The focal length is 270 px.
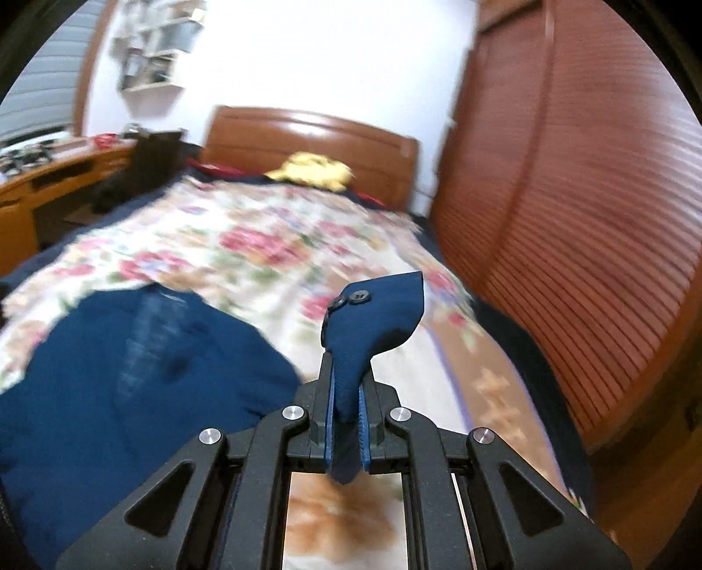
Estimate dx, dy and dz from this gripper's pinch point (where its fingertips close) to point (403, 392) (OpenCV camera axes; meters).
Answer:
(0.102, 0.138, 0.306)

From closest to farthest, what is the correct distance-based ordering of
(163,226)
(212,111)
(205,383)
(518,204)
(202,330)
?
(205,383), (202,330), (518,204), (163,226), (212,111)

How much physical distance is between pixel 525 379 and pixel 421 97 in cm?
186.1

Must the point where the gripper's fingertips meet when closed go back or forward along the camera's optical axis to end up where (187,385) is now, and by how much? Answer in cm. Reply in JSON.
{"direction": "forward", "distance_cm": 20.5}

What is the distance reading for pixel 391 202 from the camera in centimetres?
174.3

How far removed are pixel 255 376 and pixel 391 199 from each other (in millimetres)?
1620

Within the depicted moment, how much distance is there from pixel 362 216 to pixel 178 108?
1713 mm

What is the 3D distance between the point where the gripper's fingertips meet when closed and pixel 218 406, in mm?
282

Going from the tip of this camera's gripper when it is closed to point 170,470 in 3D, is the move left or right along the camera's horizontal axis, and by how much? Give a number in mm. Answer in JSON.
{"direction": "left", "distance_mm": 46}

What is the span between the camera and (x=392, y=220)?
4.643 feet

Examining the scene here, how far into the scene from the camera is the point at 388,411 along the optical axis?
7.8cm

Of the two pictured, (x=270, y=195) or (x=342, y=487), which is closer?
(x=342, y=487)

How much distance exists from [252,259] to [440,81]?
71.90 inches

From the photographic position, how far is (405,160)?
1.65m

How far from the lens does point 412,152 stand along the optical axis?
1.64 metres

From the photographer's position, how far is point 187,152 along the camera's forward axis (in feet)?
4.67

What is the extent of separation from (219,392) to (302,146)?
165.0 cm

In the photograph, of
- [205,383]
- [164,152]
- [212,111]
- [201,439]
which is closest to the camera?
[201,439]

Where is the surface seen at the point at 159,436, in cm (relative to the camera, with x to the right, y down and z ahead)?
(-24.1, 19.1, 25.4)

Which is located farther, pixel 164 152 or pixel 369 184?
pixel 369 184

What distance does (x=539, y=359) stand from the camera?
0.47 meters

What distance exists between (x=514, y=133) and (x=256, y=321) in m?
1.06

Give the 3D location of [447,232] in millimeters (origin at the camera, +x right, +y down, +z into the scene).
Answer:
(521, -297, 1267)

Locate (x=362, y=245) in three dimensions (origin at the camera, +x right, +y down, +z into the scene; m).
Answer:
(0.069, -0.172, 1.001)

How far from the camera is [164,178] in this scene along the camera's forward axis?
4.083ft

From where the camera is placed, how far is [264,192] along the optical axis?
1350 millimetres
